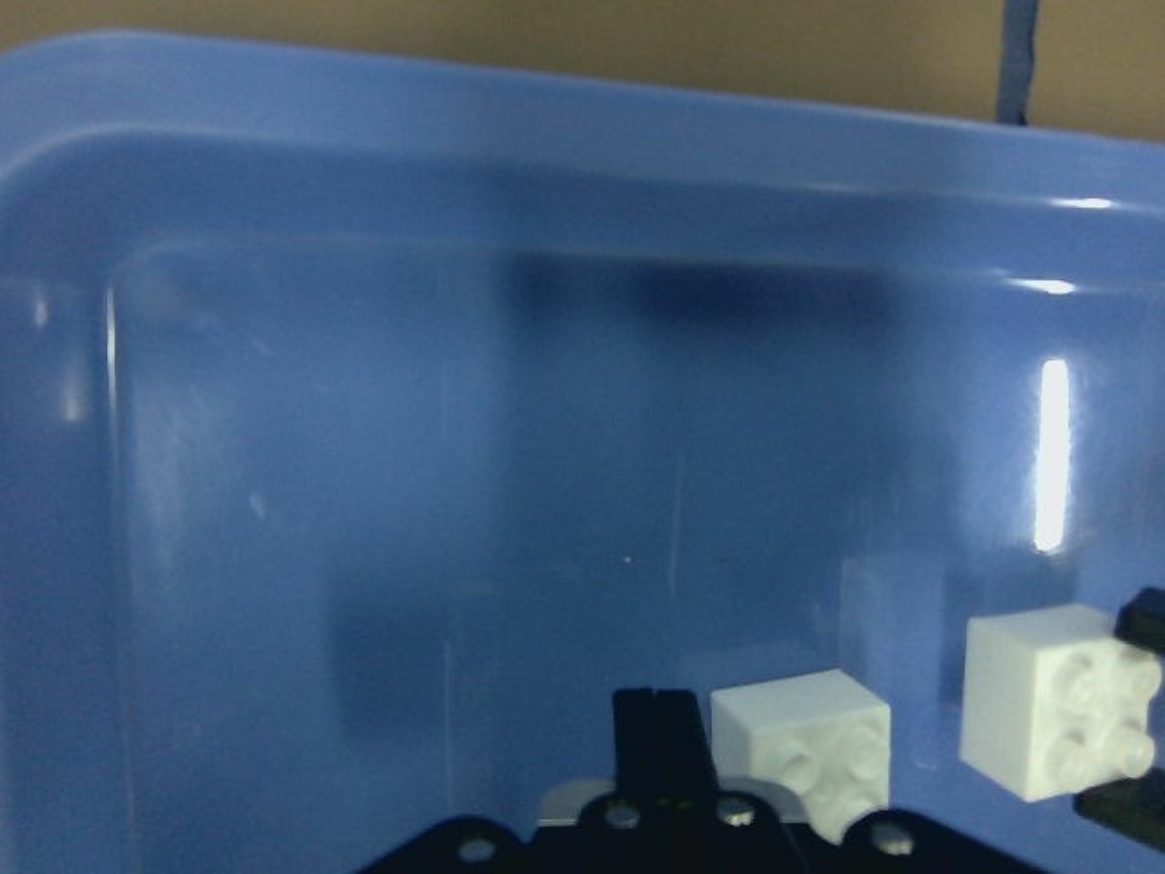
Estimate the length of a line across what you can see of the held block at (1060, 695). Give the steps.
Actual span ≈ 4.4 cm
Edge pixels: (1054, 796), (1067, 605)
Span in the image = √((1067 − 1054)² + (796 − 605)²) = 191 px
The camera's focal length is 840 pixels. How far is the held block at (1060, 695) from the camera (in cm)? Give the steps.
Depth = focal length × actual span / span in the image = 840 × 4.4 / 191 = 19.4 cm
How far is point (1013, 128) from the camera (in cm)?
15.3
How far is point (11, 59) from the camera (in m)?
0.11
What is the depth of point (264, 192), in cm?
13.3
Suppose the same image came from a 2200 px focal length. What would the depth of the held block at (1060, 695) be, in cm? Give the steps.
Depth = focal length × actual span / span in the image = 2200 × 4.4 / 191 = 50.7 cm
